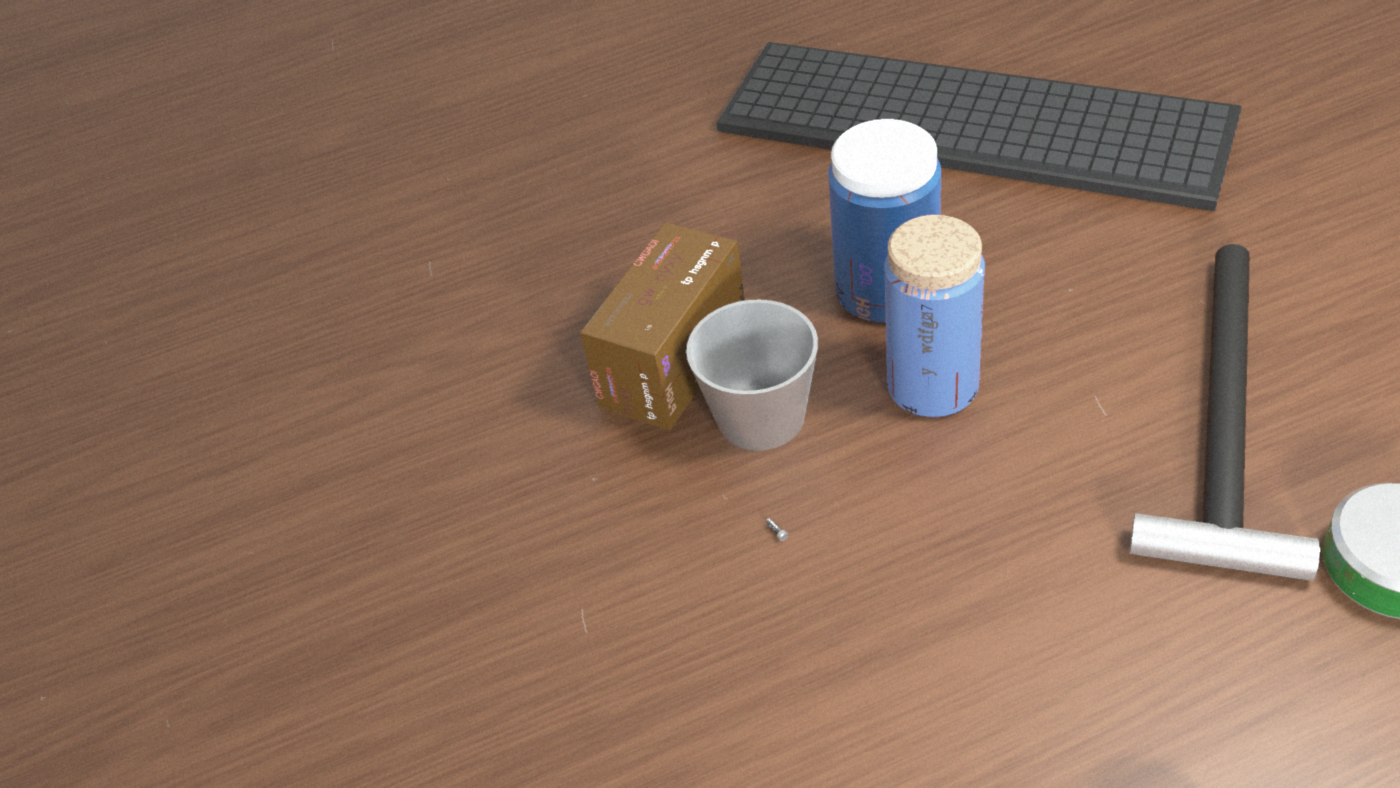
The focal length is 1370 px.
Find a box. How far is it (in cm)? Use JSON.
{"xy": [659, 323], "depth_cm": 97.4}
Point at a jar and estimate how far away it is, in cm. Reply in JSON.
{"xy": [876, 201], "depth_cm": 97.3}
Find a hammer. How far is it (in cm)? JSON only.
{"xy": [1226, 456], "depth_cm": 90.7}
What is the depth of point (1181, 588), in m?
0.87
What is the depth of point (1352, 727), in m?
0.80
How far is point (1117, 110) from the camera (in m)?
1.18
